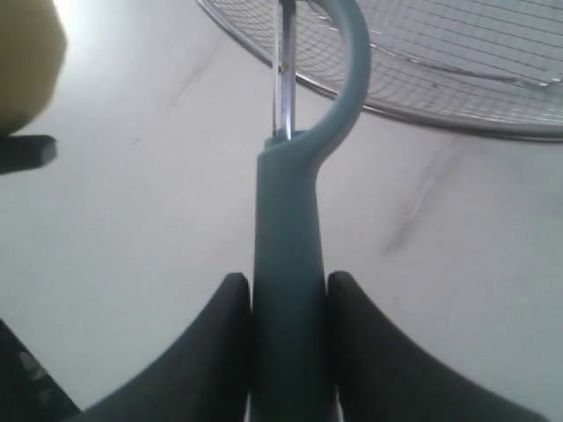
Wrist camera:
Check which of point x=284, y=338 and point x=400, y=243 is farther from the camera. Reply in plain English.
Point x=400, y=243 is further.
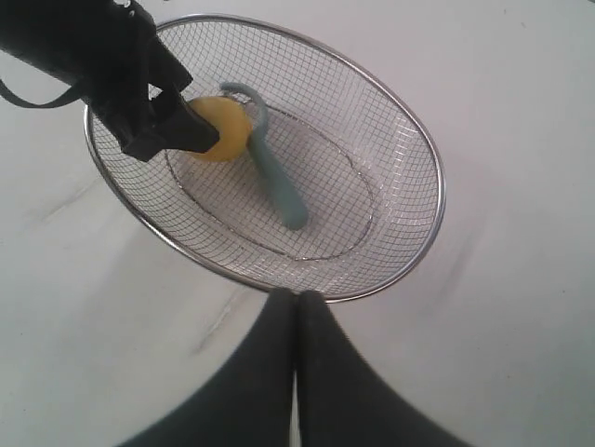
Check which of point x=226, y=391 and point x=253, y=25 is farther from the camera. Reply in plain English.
Point x=253, y=25 is further.
